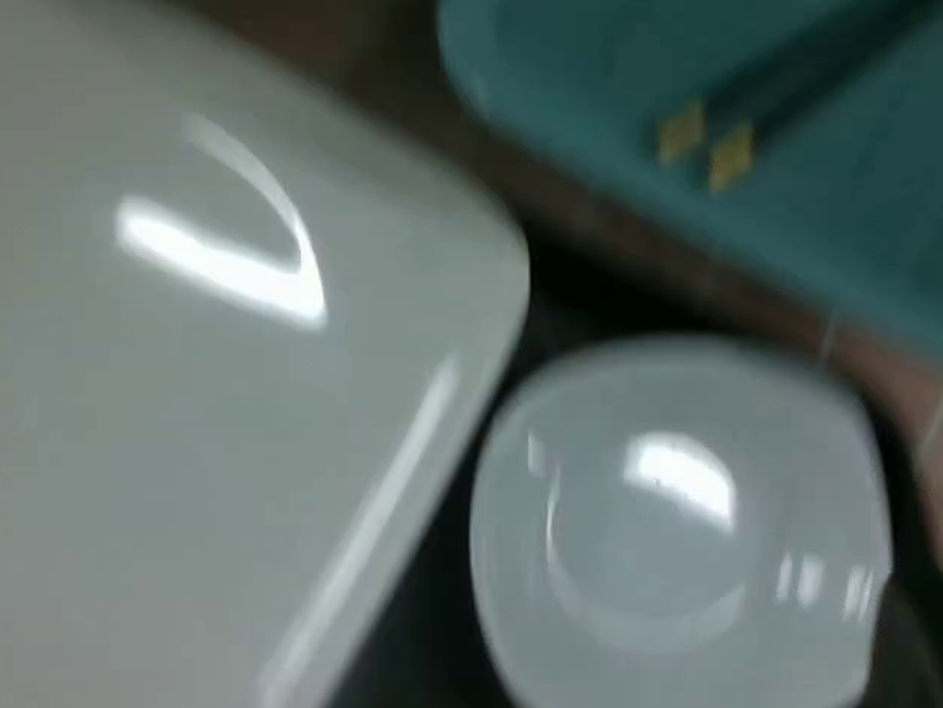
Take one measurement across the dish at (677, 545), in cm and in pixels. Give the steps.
Physical span ≈ 12.2 cm
Edge pixels: (471, 566), (890, 531)
Span in the image = sqrt((890 - 471)^2 + (566 - 531)^2) = 420 px
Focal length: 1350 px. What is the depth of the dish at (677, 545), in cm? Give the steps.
Depth = focal length * physical span / span in the image = 1350 * 12.2 / 420 = 39.2 cm
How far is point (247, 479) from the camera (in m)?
0.353
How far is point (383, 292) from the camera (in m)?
0.368
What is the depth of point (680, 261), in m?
0.393
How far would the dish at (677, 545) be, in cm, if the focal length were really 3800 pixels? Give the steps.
Depth = focal length * physical span / span in the image = 3800 * 12.2 / 420 = 110.4 cm
